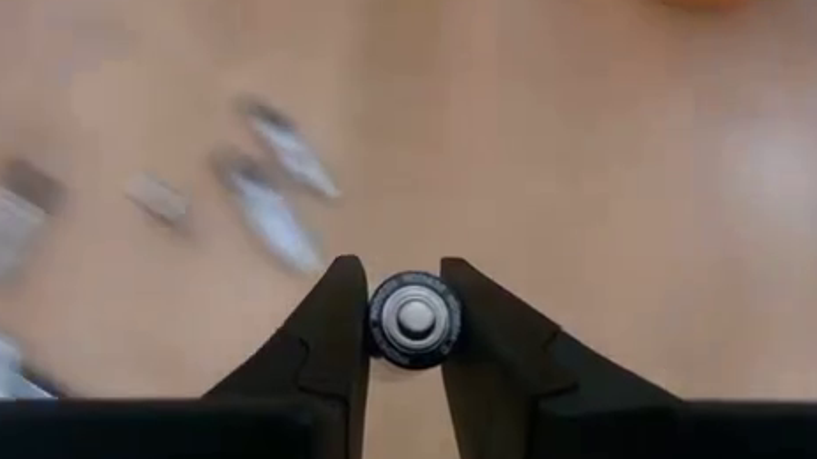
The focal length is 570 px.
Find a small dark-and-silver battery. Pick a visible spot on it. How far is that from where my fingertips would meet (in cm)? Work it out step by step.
Where the fingertips would meet: pixel (412, 284), depth: about 11.0 cm
Small dark-and-silver battery: pixel (415, 304), depth: about 8.4 cm
Forward = object depth - fingertip depth = 8.4 - 11.0 = -2.6 cm
Right of the fingertips: about -0.2 cm
Down from the fingertips: about -0.1 cm
Distance = sqrt(forward^2 + right^2 + down^2) = sqrt((-2.6)^2 + (-0.2)^2 + (-0.1)^2) = 2.6 cm
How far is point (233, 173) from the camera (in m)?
0.22
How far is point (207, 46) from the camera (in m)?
0.24
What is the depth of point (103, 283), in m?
0.20
